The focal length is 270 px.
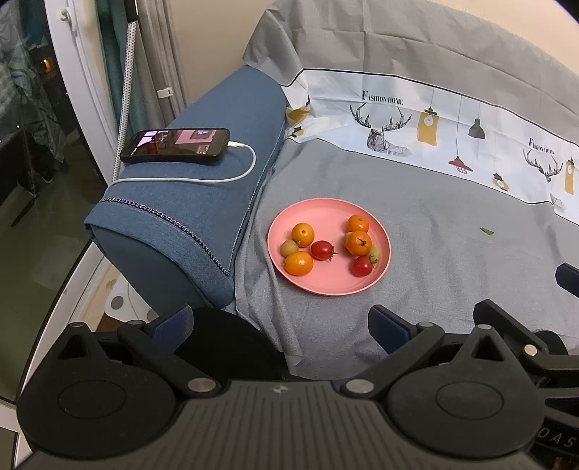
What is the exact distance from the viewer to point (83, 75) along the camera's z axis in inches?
25.56

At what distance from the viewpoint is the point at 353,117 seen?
0.719 metres

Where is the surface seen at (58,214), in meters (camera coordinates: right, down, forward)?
(-1.109, -0.137, 0.989)

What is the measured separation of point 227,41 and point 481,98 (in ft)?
2.945

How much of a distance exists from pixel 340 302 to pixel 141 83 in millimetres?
867

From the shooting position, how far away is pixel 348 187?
55.2 cm

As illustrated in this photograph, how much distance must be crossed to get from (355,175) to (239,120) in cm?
28.0

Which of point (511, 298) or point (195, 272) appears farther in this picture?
point (511, 298)

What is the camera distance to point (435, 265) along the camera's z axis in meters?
0.419

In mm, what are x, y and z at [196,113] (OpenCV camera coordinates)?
(-163, -242, 450)

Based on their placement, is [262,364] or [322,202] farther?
[322,202]

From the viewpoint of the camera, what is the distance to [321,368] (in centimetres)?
33.5

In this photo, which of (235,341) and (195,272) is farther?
(235,341)

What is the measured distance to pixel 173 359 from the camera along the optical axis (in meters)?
0.071

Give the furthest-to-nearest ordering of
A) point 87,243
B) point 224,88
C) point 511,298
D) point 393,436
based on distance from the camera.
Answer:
point 87,243 > point 224,88 > point 511,298 > point 393,436

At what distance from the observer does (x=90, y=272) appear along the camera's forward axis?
924 millimetres

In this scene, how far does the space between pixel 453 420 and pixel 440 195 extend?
61.4 centimetres

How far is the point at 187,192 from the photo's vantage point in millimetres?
319

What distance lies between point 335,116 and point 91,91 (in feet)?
2.997

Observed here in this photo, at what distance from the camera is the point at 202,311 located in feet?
1.158

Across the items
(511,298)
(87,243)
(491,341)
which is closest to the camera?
(491,341)

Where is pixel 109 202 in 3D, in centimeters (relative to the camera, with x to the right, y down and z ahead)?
(-21.9, -5.0, 28.8)

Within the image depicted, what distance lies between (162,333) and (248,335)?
261 millimetres
